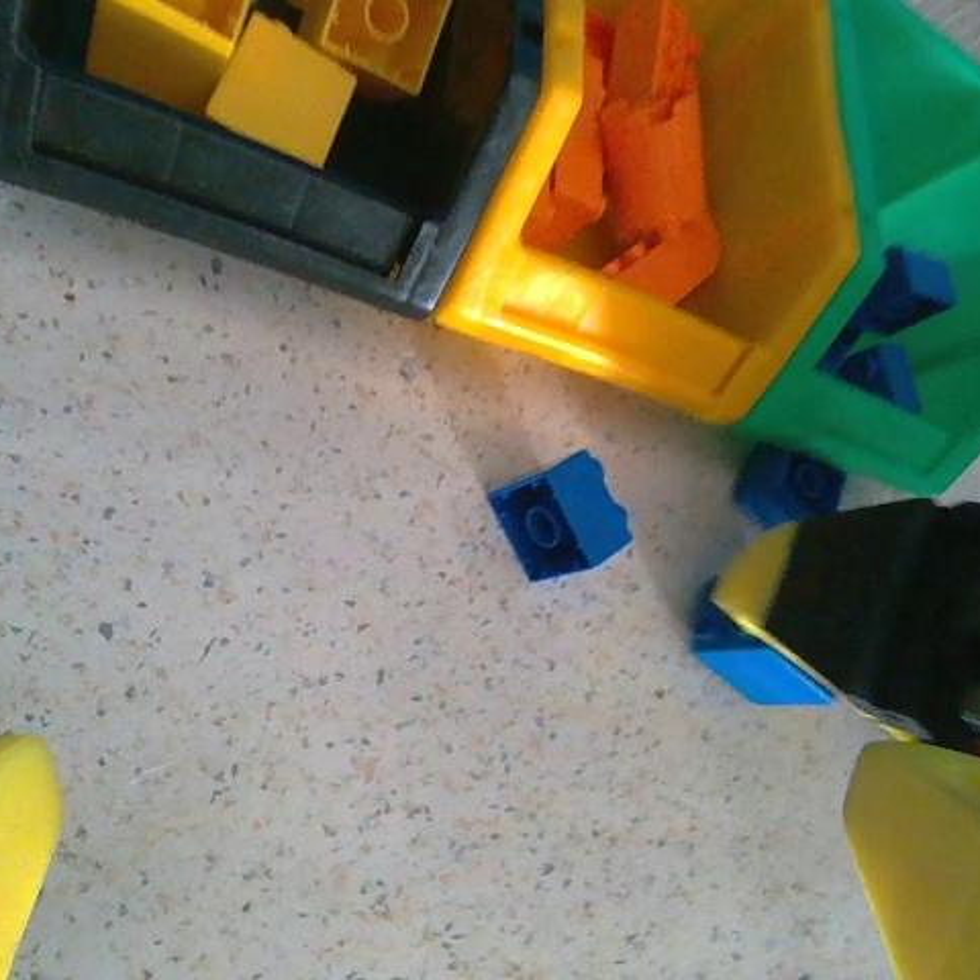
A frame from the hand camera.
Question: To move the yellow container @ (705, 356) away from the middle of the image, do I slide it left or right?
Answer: right

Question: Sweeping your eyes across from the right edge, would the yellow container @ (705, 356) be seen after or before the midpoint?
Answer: before

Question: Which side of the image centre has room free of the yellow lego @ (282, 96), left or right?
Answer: right

